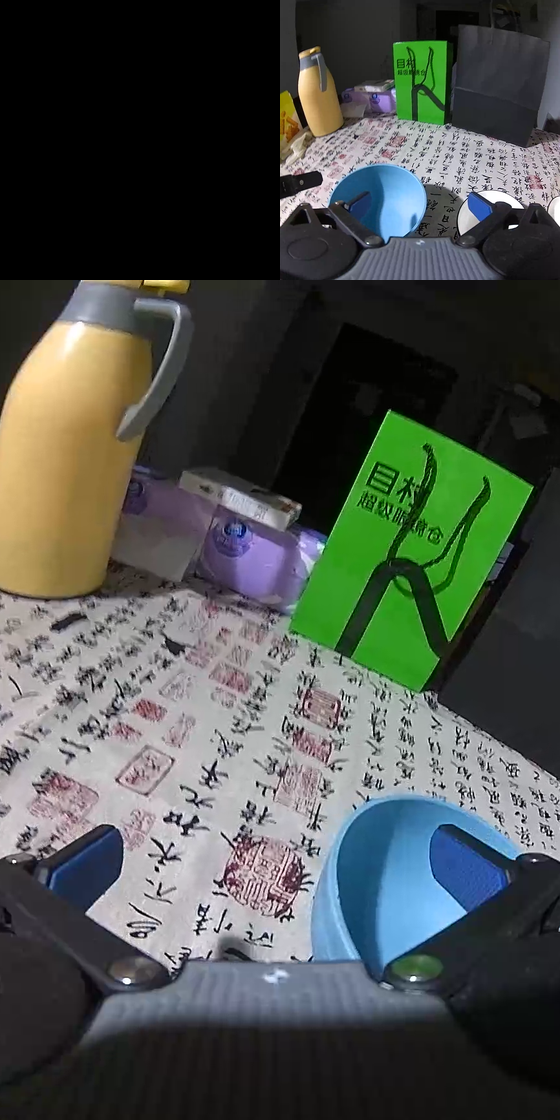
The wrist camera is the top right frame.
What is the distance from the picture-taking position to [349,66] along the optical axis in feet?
8.906

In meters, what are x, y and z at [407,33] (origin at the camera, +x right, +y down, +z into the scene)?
(-0.237, -2.040, 2.534)

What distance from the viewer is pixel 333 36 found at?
2357 millimetres

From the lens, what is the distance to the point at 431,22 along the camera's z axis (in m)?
3.390

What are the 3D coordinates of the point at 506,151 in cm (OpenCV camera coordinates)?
(24.7, 2.8, 41.2)

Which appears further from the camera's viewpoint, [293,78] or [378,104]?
[293,78]

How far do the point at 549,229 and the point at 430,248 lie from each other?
5.6 centimetres

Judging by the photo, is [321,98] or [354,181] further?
[321,98]

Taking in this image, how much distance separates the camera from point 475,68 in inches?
15.84

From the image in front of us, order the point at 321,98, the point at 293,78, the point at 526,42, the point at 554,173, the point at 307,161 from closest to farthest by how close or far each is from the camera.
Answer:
the point at 526,42
the point at 554,173
the point at 307,161
the point at 321,98
the point at 293,78

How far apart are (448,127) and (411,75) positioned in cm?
20.9

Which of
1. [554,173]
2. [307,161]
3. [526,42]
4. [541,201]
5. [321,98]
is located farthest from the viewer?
[321,98]

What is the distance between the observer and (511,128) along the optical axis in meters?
0.421

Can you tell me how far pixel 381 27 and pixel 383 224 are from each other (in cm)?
298.1

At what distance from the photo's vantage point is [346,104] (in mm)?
623

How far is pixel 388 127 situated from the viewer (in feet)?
1.706

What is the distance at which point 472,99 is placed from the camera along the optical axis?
448 mm

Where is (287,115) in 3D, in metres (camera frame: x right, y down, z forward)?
(-0.486, -0.107, 0.435)

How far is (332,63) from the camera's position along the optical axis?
2679 millimetres

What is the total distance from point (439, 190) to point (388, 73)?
9.208ft

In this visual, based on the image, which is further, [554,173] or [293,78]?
[293,78]

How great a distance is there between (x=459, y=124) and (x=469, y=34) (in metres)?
0.288

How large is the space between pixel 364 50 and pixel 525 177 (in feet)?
10.179
